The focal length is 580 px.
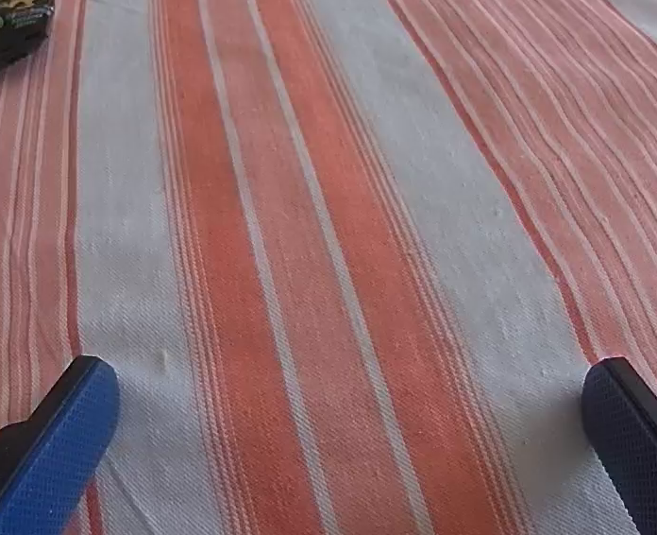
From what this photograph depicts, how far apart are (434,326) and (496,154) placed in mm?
54

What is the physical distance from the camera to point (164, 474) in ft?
0.368

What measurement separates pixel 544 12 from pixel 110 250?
16.4 cm

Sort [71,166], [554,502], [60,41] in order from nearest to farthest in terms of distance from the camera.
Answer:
[554,502] < [71,166] < [60,41]

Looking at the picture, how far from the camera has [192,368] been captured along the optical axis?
0.124 metres

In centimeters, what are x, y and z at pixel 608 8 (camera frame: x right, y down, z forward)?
(10.6, -9.5, 18.5)

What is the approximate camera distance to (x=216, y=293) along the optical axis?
0.437ft

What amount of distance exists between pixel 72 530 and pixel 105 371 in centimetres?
3.6

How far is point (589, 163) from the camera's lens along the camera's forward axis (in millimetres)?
148

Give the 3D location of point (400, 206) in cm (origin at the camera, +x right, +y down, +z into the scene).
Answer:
(1.8, -1.5, 14.3)

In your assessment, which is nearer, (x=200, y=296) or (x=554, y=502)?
(x=554, y=502)

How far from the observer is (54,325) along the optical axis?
13.0 cm

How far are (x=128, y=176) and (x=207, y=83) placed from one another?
4.0 centimetres

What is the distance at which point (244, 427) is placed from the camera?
117mm

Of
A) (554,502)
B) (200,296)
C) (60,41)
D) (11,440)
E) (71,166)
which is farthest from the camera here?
(60,41)

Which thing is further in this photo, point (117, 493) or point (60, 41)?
point (60, 41)

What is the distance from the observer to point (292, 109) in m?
0.162

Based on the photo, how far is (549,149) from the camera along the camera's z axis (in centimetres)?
15.1

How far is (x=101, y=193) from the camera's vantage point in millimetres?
150

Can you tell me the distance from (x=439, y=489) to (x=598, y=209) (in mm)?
82

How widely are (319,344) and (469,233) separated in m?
0.045

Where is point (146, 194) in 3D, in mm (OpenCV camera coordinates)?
(-48, -19, 149)

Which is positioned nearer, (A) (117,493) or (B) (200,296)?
(A) (117,493)
